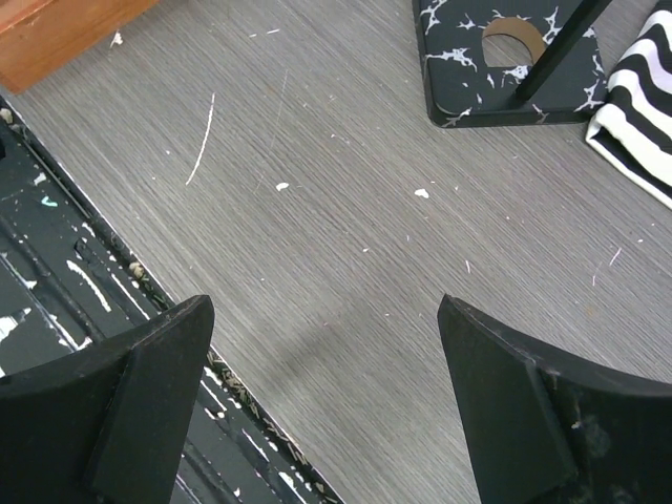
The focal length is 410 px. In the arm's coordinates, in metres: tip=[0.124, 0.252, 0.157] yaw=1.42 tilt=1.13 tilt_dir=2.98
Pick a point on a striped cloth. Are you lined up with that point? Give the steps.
Striped cloth: pixel (631, 128)
Spot straight below the gripper: (324, 334)
Error right in the picture ≈ 0.231 m
Error up in the picture ≈ 0.151 m
Picture right, in the arm's axes = (cos(yaw), sin(yaw)) = (cos(1.42), sin(1.42)) = (0.150, 0.989)
Picture up, in the arm's axes = (-sin(yaw), cos(yaw)) = (-0.989, 0.150)
Move = error right × picture right + error up × picture up = 0.231 × (0.150, 0.989) + 0.151 × (-0.989, 0.150) = (-0.115, 0.251) m
New position = tip + move = (0.124, 0.252) + (-0.115, 0.251) = (0.009, 0.503) m
Distance to move = √((-0.115)² + 0.251²) = 0.276 m
Lined up (within 0.02 m)? 0.276 ≥ 0.02, so no
